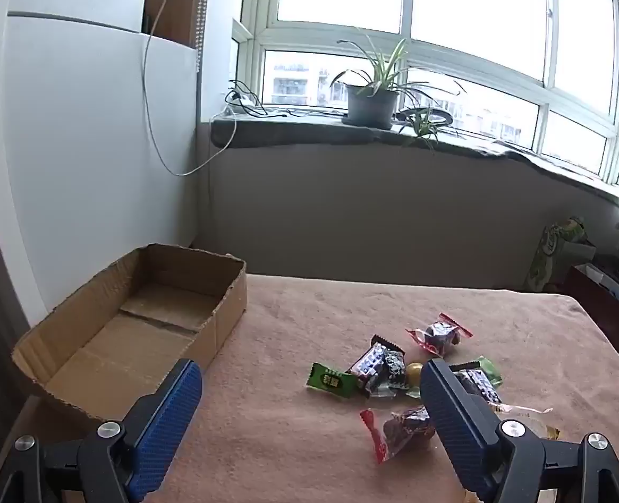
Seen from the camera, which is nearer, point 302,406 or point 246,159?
point 302,406

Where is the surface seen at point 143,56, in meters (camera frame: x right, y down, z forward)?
(-0.289, -0.349, 0.446)

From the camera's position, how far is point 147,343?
1.077ft

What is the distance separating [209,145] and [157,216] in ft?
0.905

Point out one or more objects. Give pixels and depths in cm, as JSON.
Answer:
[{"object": "cardboard box", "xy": [147, 315], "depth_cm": 36.8}]

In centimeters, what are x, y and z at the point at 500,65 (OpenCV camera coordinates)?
(100.5, -101.7, 131.8)

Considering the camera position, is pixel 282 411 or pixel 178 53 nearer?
pixel 282 411

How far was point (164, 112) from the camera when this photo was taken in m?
0.586

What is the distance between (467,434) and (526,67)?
2034mm

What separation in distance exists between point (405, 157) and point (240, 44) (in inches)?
39.28

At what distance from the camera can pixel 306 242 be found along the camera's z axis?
36.22 inches

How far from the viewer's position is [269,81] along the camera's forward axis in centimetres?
143.6

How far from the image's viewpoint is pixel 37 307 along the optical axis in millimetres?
268

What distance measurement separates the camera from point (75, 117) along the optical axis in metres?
0.313

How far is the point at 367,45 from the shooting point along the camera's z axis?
4.305ft

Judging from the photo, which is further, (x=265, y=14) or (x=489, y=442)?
(x=265, y=14)

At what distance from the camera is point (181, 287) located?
43.0 cm

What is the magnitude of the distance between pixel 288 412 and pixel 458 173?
797mm
